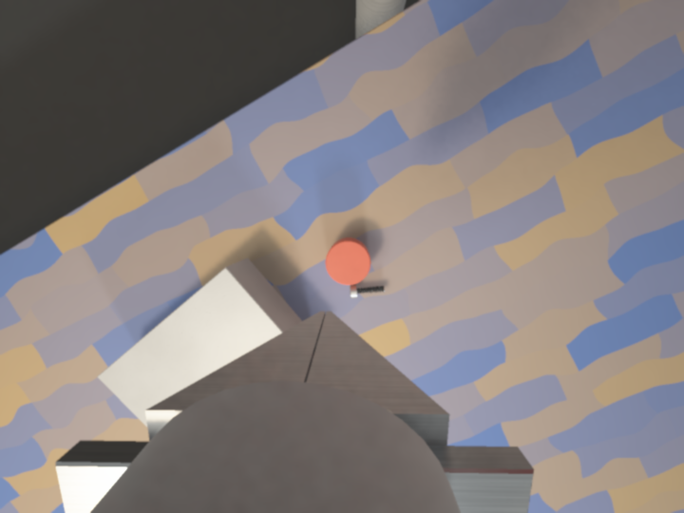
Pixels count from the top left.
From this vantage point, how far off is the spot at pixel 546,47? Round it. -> 11 inches
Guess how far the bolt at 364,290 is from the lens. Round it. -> 12 inches
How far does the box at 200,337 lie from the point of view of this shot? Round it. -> 11 inches
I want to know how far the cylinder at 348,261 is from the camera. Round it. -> 11 inches
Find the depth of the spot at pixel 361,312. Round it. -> 13 inches
